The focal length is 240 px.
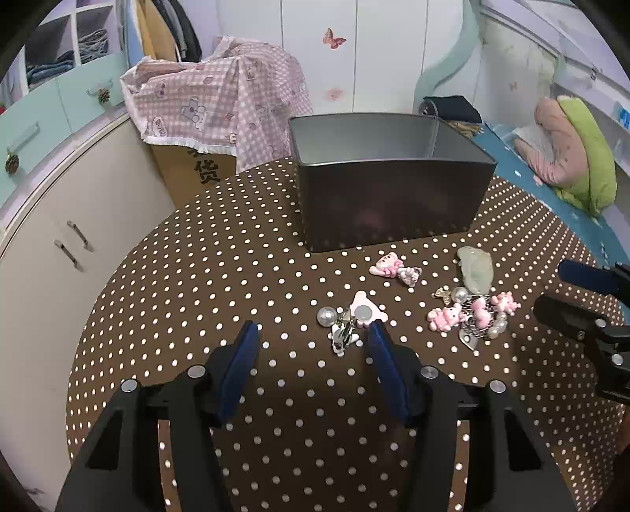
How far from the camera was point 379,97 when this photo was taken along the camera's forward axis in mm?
1177

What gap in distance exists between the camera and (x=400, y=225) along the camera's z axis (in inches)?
6.36

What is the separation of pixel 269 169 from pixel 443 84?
4.903 ft

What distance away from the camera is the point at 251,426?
10.1 centimetres

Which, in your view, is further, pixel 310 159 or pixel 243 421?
pixel 310 159

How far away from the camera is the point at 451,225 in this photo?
0.17m

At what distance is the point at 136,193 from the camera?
0.68 meters

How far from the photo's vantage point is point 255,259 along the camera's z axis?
171mm

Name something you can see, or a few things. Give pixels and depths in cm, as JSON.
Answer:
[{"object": "pearl charm", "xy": [349, 319], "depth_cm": 13.3}, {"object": "dark tin", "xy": [390, 185], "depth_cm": 13.4}]

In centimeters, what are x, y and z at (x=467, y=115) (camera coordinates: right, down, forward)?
(82.8, -81.0, 95.0)

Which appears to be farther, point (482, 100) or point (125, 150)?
point (482, 100)

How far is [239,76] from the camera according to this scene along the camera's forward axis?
0.52 m

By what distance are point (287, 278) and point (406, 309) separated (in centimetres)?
7.8

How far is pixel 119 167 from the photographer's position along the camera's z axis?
0.56 meters

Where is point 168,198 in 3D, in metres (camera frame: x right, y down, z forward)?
(-0.637, -0.281, 0.888)

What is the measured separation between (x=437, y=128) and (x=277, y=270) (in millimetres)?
198

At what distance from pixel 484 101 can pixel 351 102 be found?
0.93 metres

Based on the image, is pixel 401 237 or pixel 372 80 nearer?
pixel 401 237
